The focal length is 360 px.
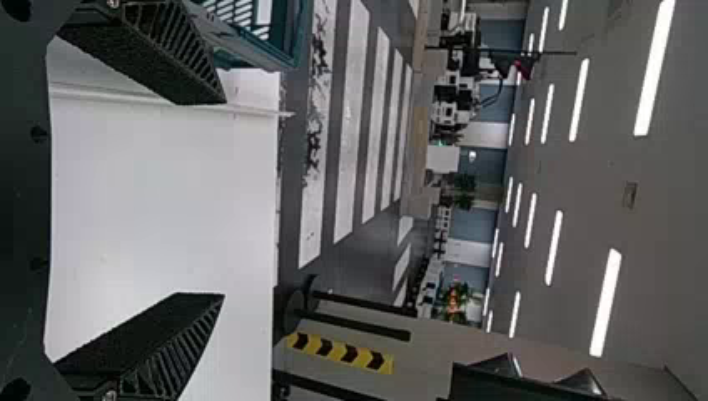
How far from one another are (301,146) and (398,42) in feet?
10.295

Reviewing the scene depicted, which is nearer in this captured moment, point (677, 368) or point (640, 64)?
point (677, 368)

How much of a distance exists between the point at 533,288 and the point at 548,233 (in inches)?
49.14

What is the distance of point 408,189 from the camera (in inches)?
273.74

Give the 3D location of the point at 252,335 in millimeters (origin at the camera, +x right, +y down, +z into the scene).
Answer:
(-204, 275, 727)

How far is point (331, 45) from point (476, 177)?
1218.7 cm

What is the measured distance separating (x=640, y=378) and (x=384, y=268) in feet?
12.929

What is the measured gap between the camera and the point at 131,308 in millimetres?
447

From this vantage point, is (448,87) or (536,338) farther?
(448,87)

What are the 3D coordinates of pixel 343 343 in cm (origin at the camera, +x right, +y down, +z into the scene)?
(-7.9, 102.7, 256.5)

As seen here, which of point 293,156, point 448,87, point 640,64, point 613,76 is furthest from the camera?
point 448,87

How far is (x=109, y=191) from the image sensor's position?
39.9cm

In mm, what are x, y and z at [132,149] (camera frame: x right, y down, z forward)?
(-259, -58, 420)

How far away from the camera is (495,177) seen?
13.733m

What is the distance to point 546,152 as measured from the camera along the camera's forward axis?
752.8 cm

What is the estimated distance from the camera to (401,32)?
199.90 inches

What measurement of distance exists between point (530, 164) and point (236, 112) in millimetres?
9926

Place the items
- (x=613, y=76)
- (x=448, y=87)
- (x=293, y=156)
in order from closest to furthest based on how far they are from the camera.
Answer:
(x=293, y=156) → (x=613, y=76) → (x=448, y=87)

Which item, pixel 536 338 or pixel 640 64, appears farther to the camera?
pixel 536 338

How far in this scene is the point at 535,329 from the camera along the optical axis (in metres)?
6.401

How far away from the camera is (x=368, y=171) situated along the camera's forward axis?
4269mm

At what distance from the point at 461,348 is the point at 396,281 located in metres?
4.905

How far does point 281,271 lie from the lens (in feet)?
8.114
